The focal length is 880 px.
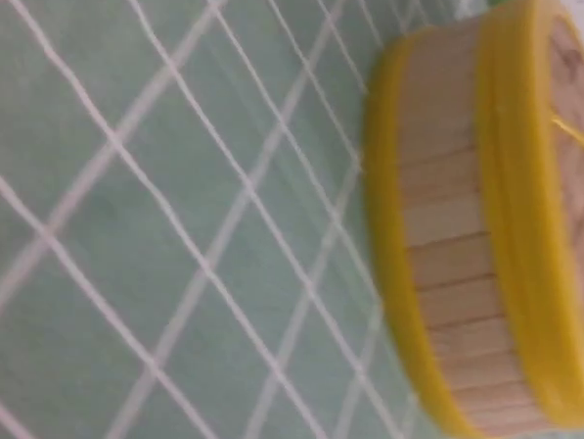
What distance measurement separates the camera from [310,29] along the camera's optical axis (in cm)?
36.7

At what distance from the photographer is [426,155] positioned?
36.4 centimetres

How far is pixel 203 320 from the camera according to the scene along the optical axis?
260 millimetres

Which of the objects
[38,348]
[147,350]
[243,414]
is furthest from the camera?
[243,414]

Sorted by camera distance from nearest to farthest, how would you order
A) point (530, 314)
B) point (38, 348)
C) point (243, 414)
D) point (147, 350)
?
point (38, 348)
point (147, 350)
point (243, 414)
point (530, 314)

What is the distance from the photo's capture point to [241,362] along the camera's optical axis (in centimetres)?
27.4

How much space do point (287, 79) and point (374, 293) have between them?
98 mm

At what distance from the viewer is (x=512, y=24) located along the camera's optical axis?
14.66 inches

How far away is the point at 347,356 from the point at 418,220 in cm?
6.4

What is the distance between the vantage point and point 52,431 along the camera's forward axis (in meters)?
0.201

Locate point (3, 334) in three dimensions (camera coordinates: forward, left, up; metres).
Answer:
(0.195, 0.060, -0.024)

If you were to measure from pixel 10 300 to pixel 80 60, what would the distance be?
0.068 meters

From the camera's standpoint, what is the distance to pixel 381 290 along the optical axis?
0.374 metres

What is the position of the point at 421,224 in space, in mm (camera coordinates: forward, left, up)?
(361, -53, -2)

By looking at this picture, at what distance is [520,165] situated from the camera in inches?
13.12

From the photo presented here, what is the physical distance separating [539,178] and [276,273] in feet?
0.355

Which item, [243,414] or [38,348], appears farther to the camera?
[243,414]

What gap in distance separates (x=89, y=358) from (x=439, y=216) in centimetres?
18.0

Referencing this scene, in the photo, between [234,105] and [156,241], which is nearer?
[156,241]

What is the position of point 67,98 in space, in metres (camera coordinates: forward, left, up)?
(0.228, 0.054, 0.029)

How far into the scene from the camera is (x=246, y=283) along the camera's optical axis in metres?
0.285

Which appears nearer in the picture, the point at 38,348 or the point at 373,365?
the point at 38,348

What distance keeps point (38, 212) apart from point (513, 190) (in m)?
0.188
